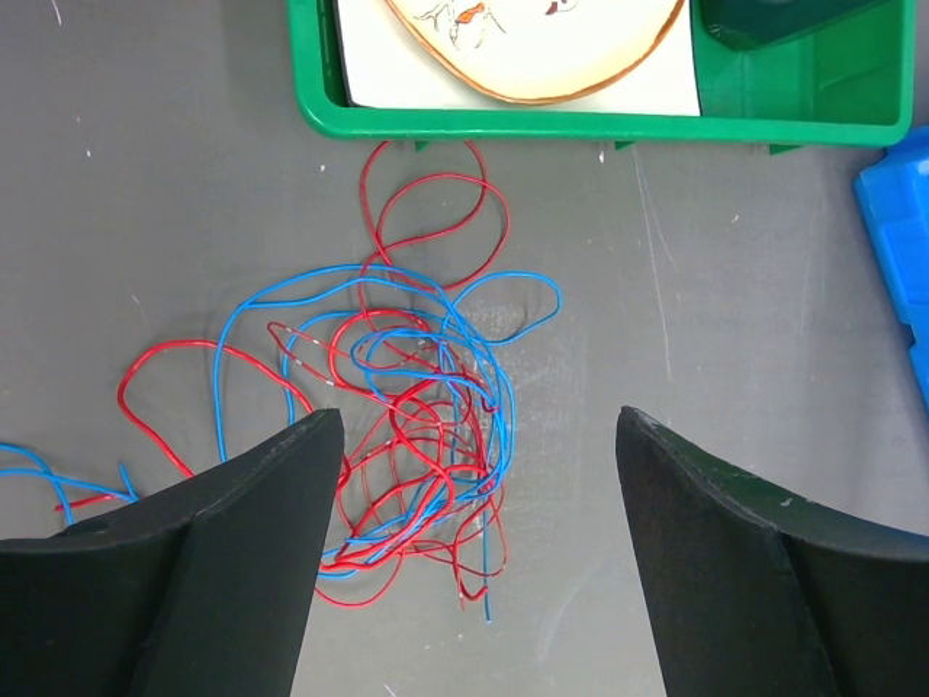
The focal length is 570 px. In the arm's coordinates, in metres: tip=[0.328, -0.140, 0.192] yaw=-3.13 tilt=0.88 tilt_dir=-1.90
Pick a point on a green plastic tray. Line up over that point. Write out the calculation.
Green plastic tray: pixel (833, 86)
Going straight down, the gripper lands at: (366, 371)
Gap right in the image ~ 0.316 m
Gap up in the image ~ 0.183 m
Image right, in the arm's axes = (cos(yaw), sin(yaw)) = (cos(-3.13), sin(-3.13)) = (-1.000, -0.012)
Image up, in the arm's axes = (-sin(yaw), cos(yaw)) = (0.012, -1.000)
Move = gap right * image right + gap up * image up = 0.316 * (-1.000, -0.012) + 0.183 * (0.012, -1.000) = (-0.314, -0.187) m
Goal = tip + move = (0.328, -0.140) + (-0.314, -0.187) = (0.014, -0.327) m
Distance to move = sqrt((-0.314)**2 + (-0.187)**2) = 0.365 m
Lined up already (within 0.02 m)? 0.365 >= 0.02, so no
